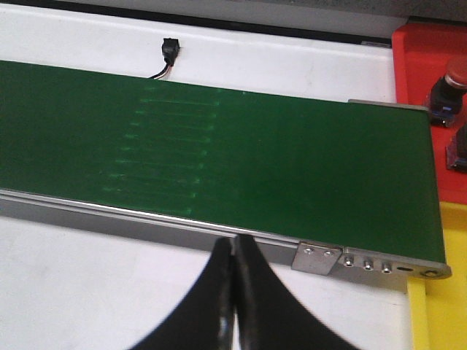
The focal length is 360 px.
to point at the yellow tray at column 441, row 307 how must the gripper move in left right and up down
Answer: Right 18.2 cm / down 15.5 cm
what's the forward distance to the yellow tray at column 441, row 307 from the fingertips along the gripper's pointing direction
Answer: 15.1 cm
